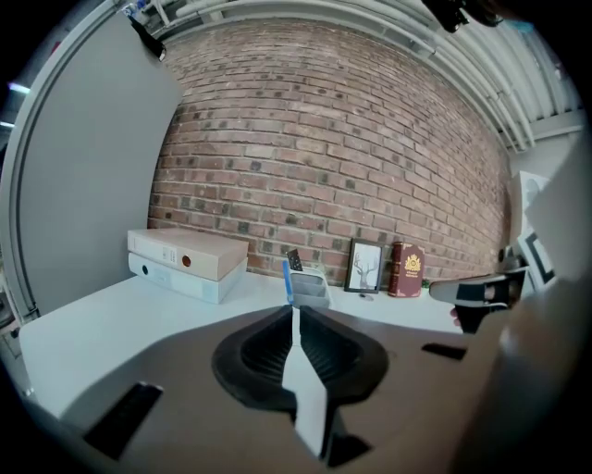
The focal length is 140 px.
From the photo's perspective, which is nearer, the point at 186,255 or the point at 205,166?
the point at 186,255

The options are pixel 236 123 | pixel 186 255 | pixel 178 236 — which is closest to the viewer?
pixel 186 255

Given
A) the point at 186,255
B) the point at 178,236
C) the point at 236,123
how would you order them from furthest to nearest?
the point at 236,123, the point at 178,236, the point at 186,255

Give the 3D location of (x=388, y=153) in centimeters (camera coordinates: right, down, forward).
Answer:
(40.3, -36.7, 49.0)

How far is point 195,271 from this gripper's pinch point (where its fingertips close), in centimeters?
28.4

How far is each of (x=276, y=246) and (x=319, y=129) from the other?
50.1cm

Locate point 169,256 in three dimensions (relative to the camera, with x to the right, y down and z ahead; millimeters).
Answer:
(-299, 47, 264)

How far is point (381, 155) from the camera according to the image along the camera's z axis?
0.491m

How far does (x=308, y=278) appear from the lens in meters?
0.341

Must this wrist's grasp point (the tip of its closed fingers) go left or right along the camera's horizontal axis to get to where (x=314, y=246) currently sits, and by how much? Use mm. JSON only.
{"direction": "right", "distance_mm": 62}

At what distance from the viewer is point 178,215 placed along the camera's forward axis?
0.496 meters

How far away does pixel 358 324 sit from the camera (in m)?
0.069

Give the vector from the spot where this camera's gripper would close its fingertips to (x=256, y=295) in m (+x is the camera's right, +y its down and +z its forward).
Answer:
(-0.120, 0.114, 0.265)

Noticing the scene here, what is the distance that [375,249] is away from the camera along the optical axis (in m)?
0.521

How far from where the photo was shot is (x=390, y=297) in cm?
47.4

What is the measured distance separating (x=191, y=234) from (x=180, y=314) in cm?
29.1

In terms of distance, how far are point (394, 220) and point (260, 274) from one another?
1.980ft

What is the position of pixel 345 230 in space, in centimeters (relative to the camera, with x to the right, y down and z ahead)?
(19.3, -2.4, 52.3)

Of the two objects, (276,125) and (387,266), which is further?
(387,266)

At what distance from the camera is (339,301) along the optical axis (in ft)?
1.384

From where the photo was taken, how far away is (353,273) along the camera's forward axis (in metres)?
0.503

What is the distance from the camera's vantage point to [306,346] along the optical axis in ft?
0.304

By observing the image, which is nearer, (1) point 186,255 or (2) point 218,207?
(1) point 186,255

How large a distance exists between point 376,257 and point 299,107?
70.2 cm

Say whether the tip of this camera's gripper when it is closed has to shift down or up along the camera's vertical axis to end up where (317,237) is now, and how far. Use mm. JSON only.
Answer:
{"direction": "up", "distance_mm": 53}

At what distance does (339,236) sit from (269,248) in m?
0.274

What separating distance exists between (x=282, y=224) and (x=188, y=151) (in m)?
0.537
